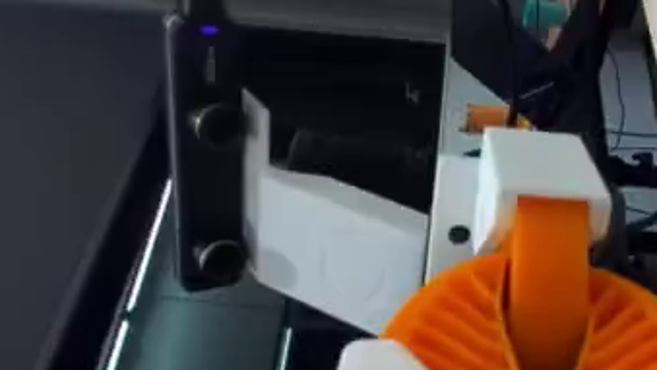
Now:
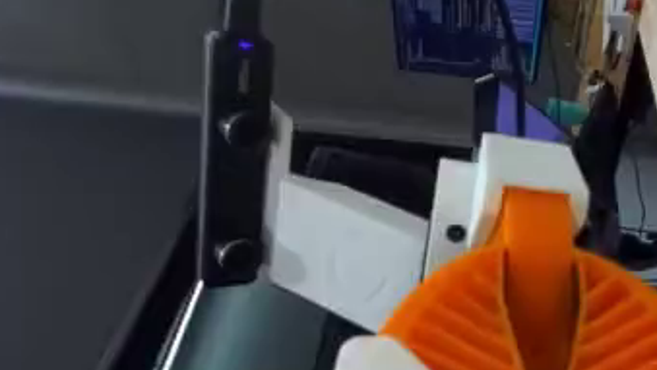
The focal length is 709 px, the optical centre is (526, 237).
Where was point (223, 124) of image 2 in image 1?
[193, 118]
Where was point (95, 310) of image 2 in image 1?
[64, 220]
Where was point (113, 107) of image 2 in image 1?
[58, 1]
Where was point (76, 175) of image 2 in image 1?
[26, 77]
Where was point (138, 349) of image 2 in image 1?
[113, 258]
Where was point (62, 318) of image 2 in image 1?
[31, 229]
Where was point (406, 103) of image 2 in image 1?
out of view
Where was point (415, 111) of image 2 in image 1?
[383, 3]
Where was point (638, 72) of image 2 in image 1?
out of view
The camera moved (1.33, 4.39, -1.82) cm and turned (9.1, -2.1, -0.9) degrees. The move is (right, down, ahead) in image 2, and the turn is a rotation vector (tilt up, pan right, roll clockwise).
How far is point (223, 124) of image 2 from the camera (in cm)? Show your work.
Same point in image 1: (193, 118)
Lens distortion: small
Corrected for the turn = (193, 118) rotated by (-9.1, 2.1, 0.9) degrees = (230, 228)
Parallax in y = 228 - 124 = 104 px
Pixels from centre = 228 - 237 = -9 px
Depth = (focal length * move down - pixels from centre * move ahead) / parallax = (709 * 4.39 - (-9) * (-1.82)) / 104 = (3112.51 - 16.38) / 104 = 3096.13 / 104 = 29.8 cm
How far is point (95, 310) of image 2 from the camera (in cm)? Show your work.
Same point in image 1: (64, 220)
Lens distortion: small
Corrected for the turn = (64, 220) rotated by (-9.1, 2.1, 0.9) degrees = (96, 325)
Parallax in y = 325 - 310 = 15 px
Pixels from centre = 325 - 237 = 88 px
Depth = (focal length * move down - pixels from centre * move ahead) / parallax = (709 * 4.39 - 88 * (-1.82)) / 15 = (3112.51 - (-160.16)) / 15 = 3272.67 / 15 = 218.2 cm
